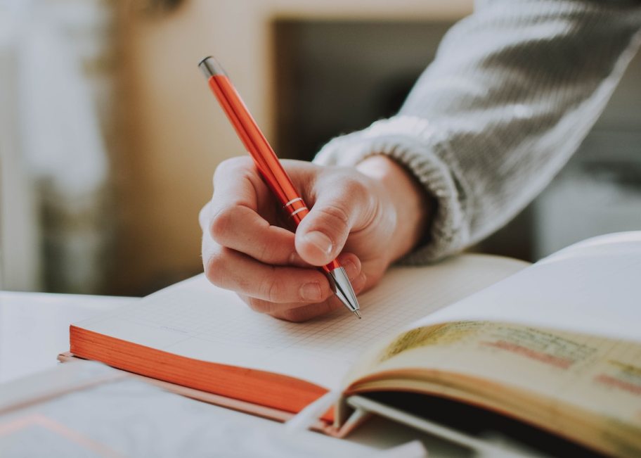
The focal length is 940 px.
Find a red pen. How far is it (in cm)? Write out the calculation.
Location: (270, 168)
Edges: (204, 58), (358, 316)
Span in pixels = √((358 − 204)² + (316 − 58)²) = 300 px
Actual span ≈ 13.0 cm
Distance from the camera = focal length × actual span ÷ span in pixels = 940 × 13.0 ÷ 300 = 40.7 cm
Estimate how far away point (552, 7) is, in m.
0.565
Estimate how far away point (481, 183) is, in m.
0.522
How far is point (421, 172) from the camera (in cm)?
49.5
